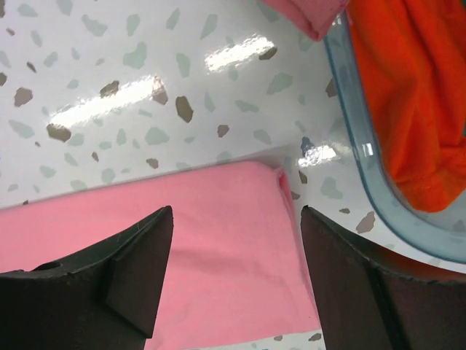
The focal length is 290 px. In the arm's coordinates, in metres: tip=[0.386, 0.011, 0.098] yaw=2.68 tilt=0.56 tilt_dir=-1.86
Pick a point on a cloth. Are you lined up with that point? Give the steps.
Cloth: at (411, 96)
Going straight down, the gripper lands at: (249, 166)
Offset right in the picture ≈ 0.091 m
Offset up in the picture ≈ 0.059 m
Picture right, in the arm's axes = (cos(yaw), sin(yaw)) = (cos(2.68), sin(2.68)) = (-0.895, 0.445)
Picture up, in the arm's axes = (-sin(yaw), cos(yaw)) = (-0.445, -0.895)
Move = offset right · picture right + offset up · picture up = 0.091 · (-0.895, 0.445) + 0.059 · (-0.445, -0.895) = (-0.108, -0.012) m
New position = tip + move = (0.386, 0.011) + (-0.108, -0.012) = (0.278, -0.001) m
Distance to move = √((-0.108)² + (-0.012)²) = 0.109 m
Lined up (within 0.02 m)? 0.109 ≥ 0.02, so no
